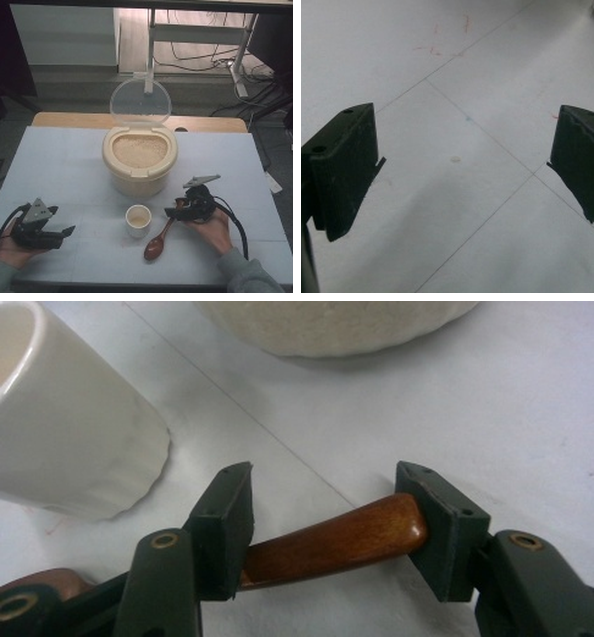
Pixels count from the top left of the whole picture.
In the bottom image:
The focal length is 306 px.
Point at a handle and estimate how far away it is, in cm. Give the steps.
Position in the image: (337, 544)
Edge pixels: (322, 523), (339, 570)
Span in the image = sqrt((339 - 322)^2 + (570 - 523)^2) = 50 px
Physical span ≈ 1.3 cm
Depth = focal length * physical span / span in the image = 306 * 1.3 / 50 = 8.0 cm
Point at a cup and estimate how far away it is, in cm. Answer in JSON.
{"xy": [63, 433], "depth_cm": 9.5}
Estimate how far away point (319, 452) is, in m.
0.127
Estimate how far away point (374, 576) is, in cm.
10.3
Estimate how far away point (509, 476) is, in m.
0.105
